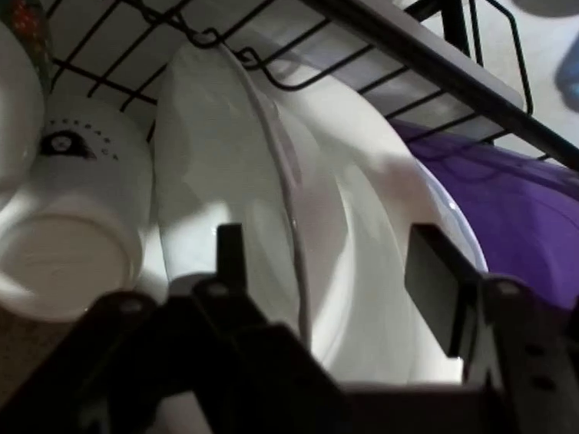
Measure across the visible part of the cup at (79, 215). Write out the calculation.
Physical size: about 12.2 cm
Endpoints: (19, 314), (135, 125)
Size in the image = sqrt((135 - 19)^2 + (314 - 125)^2) = 222 px
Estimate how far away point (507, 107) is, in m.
0.240
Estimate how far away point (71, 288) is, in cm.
26.9
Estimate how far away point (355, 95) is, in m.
0.230
